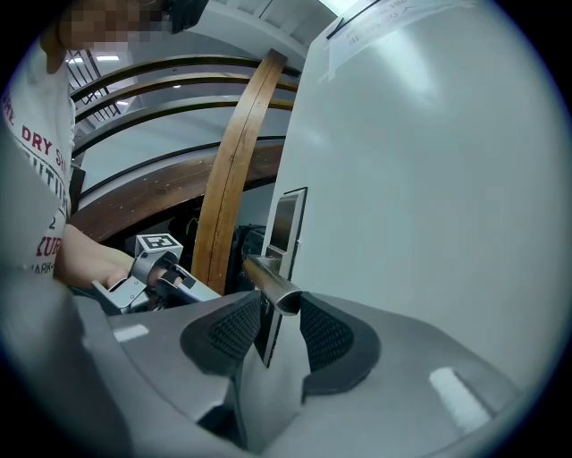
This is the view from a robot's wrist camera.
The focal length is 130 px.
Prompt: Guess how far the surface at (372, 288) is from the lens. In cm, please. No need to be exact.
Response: 9 cm

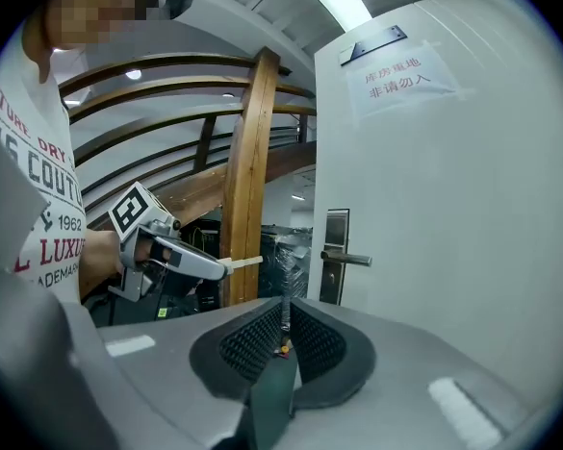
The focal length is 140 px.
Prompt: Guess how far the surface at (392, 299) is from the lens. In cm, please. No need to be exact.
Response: 27 cm

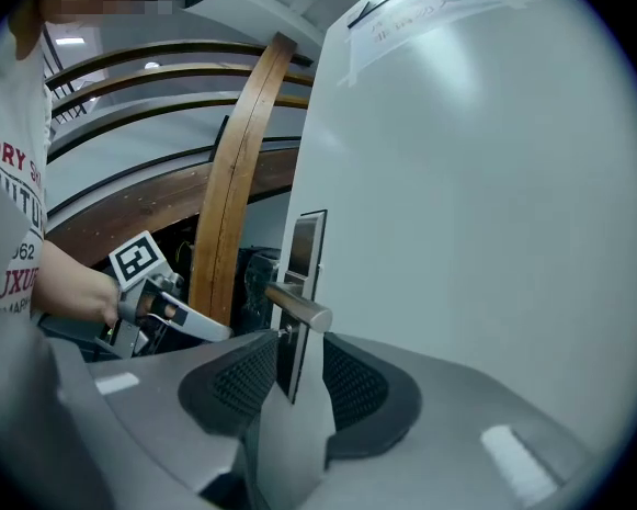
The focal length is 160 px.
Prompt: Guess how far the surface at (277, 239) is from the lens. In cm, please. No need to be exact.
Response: 208 cm

